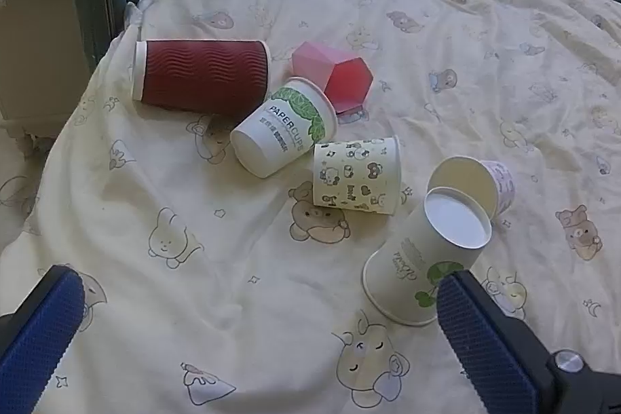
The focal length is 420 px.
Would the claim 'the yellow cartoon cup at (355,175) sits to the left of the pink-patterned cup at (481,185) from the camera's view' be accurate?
Yes.
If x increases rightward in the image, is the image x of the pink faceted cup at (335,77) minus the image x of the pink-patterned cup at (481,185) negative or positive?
Negative.
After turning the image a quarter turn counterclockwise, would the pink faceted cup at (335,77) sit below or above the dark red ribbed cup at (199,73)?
Above.
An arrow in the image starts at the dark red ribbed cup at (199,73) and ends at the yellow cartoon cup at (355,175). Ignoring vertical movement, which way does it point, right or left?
Right.
